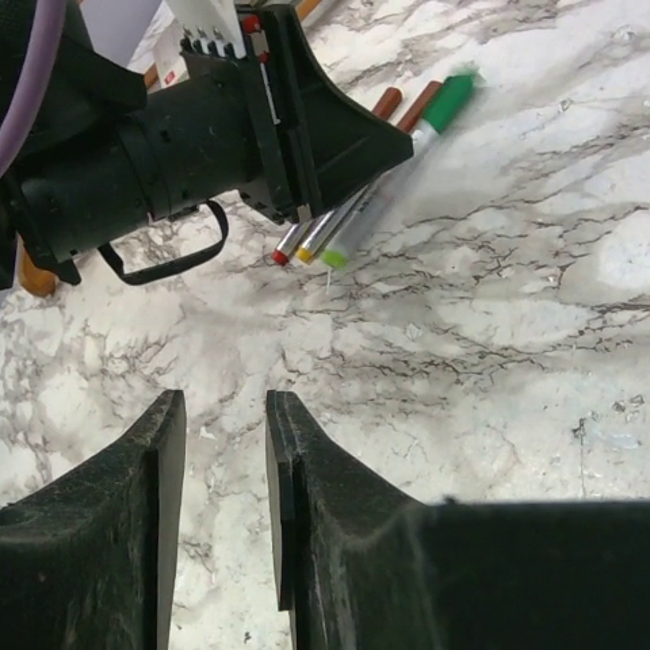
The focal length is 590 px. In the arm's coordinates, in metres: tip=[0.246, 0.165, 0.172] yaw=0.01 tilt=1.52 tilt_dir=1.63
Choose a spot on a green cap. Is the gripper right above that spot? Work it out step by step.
Green cap: at (455, 94)
Where the gripper would land: (485, 536)
Error right in the image: about 0.051 m, ignoring height (the point only appears left of the landing spot because of the viewpoint)
Error up in the image: about 0.251 m
Image right, in the arm's axes = (cos(yaw), sin(yaw)) = (cos(0.01), sin(0.01)) = (1.000, 0.010)
Image up, in the arm's axes = (-sin(yaw), cos(yaw)) = (-0.010, 1.000)
Move = error right * image right + error up * image up = 0.051 * (1.000, 0.010) + 0.251 * (-0.010, 1.000) = (0.048, 0.252) m
New position = tip + move = (0.246, 0.165) + (0.048, 0.252) = (0.294, 0.417) m
Length of the move = sqrt(0.048^2 + 0.252^2) = 0.257 m
Lined up (within 0.02 m)? 0.257 >= 0.02, so no
